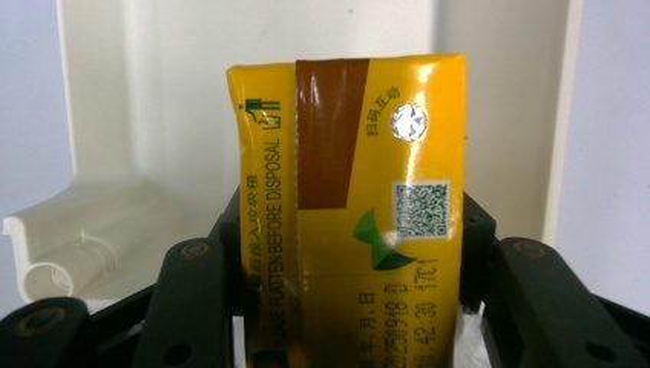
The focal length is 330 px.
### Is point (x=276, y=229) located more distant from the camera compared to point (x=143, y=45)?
No

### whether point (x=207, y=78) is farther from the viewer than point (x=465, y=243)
Yes

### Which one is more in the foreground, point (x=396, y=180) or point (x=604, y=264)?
point (x=396, y=180)

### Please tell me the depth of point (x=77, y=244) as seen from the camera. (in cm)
13.1

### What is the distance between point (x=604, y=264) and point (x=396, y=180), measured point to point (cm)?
22.0

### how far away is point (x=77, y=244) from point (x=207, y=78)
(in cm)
10.4

